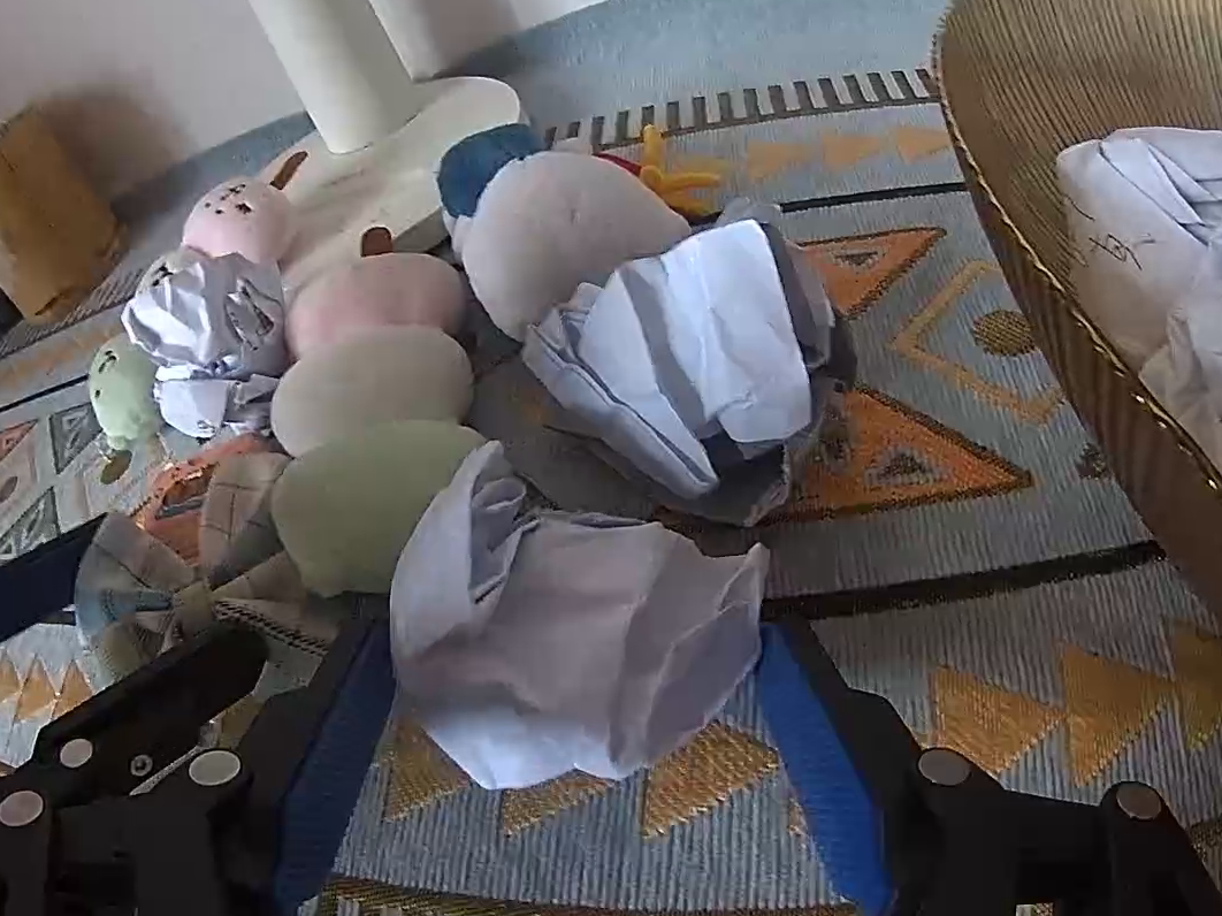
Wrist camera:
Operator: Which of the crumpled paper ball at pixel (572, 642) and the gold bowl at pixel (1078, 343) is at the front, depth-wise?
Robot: gold bowl
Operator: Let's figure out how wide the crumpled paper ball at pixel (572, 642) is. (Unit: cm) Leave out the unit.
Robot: 5.6
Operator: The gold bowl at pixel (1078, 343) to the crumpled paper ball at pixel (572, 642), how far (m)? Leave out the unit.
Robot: 0.080
